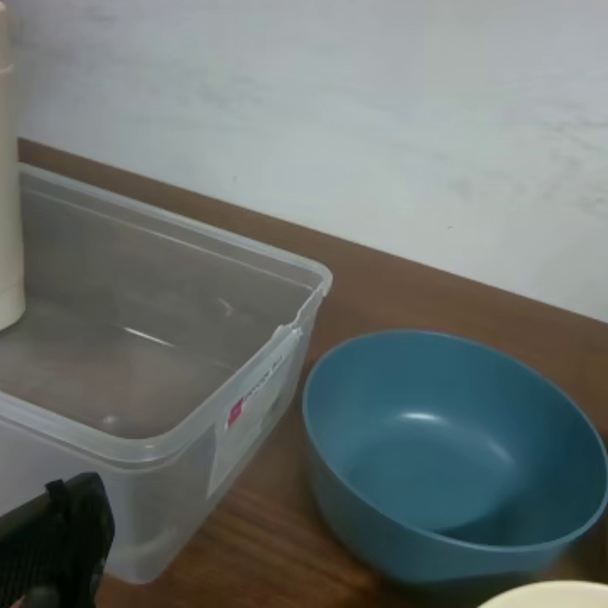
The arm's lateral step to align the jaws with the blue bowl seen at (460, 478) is 5.3 centimeters right.
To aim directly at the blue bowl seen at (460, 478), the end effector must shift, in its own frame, down.
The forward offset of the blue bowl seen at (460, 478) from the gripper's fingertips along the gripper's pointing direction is 19.8 centimeters.
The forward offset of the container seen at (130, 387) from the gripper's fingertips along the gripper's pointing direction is 22.8 centimeters.
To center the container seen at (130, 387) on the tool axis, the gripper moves 16.1 centimeters left and 12.8 centimeters down.
